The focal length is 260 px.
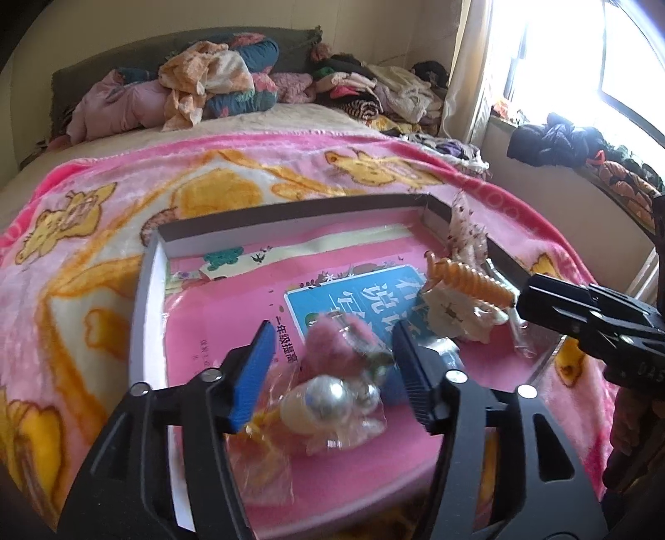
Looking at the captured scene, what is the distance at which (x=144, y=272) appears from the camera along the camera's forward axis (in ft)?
0.466

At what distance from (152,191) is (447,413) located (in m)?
0.400

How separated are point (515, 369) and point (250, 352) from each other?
0.194 metres

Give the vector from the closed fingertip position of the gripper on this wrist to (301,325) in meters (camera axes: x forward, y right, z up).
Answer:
(0.037, -0.020, -0.006)

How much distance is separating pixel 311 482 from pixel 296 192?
32.4cm

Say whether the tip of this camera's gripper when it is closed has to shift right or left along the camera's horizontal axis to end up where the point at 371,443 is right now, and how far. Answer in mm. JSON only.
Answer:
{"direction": "right", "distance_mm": 22}

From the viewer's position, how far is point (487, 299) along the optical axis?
0.152 m

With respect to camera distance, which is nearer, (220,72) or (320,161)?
(320,161)

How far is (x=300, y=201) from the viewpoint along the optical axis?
9.21 inches

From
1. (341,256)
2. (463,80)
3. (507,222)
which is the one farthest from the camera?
(463,80)

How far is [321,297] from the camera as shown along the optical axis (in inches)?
7.37

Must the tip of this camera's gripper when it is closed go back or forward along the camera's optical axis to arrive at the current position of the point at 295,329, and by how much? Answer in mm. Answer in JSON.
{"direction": "forward", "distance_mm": 34}

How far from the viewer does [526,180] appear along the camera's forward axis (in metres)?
1.194

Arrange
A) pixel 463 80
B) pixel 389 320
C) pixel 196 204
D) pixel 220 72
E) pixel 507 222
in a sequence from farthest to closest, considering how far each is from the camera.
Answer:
pixel 463 80
pixel 220 72
pixel 507 222
pixel 196 204
pixel 389 320

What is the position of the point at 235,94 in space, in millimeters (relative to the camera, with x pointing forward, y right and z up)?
(811, -387, 686)

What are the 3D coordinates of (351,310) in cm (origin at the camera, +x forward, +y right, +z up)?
(18.1, 1.4, -3.2)

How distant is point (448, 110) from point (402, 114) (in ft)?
1.169

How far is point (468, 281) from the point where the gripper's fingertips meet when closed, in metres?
0.096

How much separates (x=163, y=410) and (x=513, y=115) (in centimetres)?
217.4

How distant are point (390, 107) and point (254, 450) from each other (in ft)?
5.709

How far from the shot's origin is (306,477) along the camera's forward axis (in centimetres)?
9.4

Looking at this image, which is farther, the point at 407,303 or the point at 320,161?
the point at 320,161

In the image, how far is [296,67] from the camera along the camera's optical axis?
141.5cm

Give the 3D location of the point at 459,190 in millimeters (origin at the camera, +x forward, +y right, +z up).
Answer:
(434, 245, 143)

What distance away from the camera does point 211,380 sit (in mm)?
70

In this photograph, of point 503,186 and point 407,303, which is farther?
point 503,186

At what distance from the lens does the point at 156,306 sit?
0.147m
